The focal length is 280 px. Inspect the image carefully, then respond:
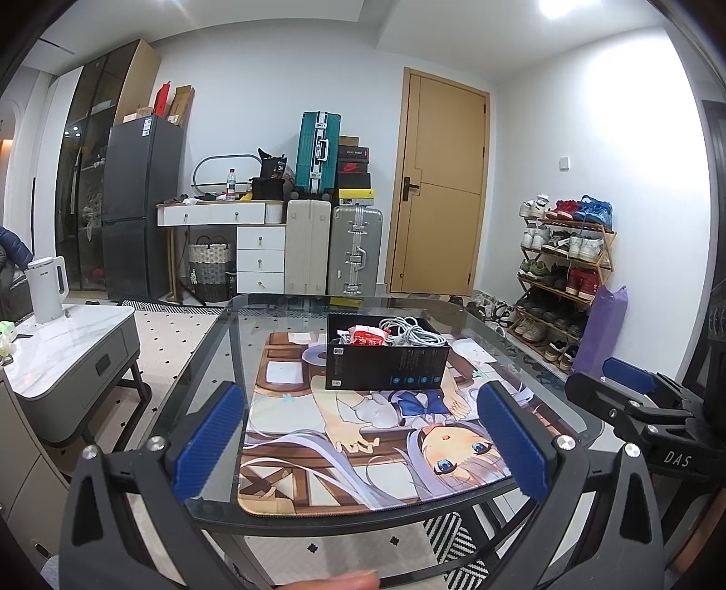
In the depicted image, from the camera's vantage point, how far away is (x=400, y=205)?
2.325 m

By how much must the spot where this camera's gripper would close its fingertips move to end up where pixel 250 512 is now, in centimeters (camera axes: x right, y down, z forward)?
(-9.6, 14.9, 4.6)

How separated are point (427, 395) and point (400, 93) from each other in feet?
8.428

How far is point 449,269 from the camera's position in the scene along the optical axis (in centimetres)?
260.1

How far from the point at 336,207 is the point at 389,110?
112.4cm

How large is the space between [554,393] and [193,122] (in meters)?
2.848

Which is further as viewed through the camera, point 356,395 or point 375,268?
point 375,268

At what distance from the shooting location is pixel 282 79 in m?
1.765

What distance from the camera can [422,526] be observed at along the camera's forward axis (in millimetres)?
519

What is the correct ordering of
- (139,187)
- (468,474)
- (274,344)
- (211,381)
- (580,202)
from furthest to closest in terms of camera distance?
(139,187), (580,202), (274,344), (211,381), (468,474)

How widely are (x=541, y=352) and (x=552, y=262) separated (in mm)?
609

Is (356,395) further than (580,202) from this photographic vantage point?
No

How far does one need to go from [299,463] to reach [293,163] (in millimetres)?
2283

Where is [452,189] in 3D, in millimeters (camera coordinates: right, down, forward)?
(847, -1042, 2345)

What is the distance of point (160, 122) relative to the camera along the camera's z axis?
1.338m

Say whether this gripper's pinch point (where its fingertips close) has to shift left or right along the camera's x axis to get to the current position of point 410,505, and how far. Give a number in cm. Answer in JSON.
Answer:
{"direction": "right", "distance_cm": 4.6}

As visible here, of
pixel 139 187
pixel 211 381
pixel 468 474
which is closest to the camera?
pixel 468 474

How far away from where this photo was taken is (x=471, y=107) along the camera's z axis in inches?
82.47

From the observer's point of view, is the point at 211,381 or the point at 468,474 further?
the point at 211,381

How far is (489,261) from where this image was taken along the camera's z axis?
2.501 metres

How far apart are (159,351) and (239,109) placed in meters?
1.997

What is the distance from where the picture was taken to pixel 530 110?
5.455 ft

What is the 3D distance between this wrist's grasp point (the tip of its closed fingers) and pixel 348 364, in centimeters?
24.7

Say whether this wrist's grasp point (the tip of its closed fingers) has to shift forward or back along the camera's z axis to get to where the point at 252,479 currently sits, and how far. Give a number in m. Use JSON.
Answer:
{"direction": "forward", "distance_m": 0.084}

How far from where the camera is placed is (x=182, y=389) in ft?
1.080

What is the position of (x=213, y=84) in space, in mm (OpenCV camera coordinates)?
(-1311, -1934, 1644)

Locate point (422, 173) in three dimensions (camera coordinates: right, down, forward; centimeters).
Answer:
(54.5, -114.4, 225.4)
